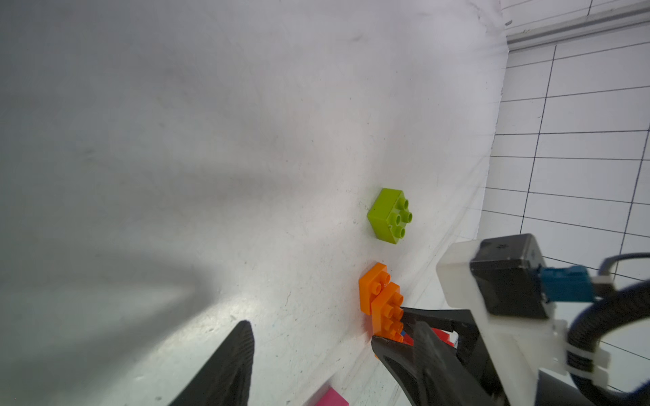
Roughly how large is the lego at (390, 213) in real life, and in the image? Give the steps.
Physical size ~ 4.3 cm
Opposite edges: (379, 238), (401, 191)
Size in the image = sqrt((401 - 379)**2 + (238 - 191)**2) = 52 px
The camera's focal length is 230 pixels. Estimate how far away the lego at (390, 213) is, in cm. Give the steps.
Depth = focal length * physical size / size in the image = 230 * 4.3 / 52 = 19.0 cm
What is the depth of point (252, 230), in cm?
11.3
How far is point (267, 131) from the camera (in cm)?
11.0
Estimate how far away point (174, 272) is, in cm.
9.0
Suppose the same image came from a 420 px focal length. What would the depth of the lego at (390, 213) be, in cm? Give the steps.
Depth = focal length * physical size / size in the image = 420 * 4.3 / 52 = 34.7 cm
